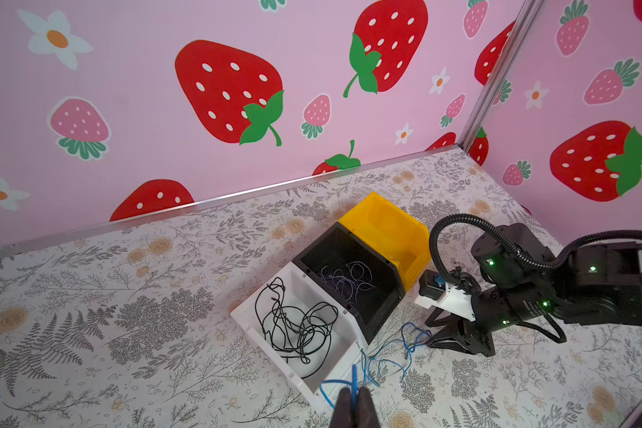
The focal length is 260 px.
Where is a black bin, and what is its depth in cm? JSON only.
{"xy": [339, 248], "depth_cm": 54.8}
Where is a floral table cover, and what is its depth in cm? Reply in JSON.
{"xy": [133, 385], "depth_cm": 38.7}
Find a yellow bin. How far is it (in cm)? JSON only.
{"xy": [378, 221], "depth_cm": 60.8}
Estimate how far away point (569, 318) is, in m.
0.310
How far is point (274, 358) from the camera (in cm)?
36.4
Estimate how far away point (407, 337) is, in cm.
49.1
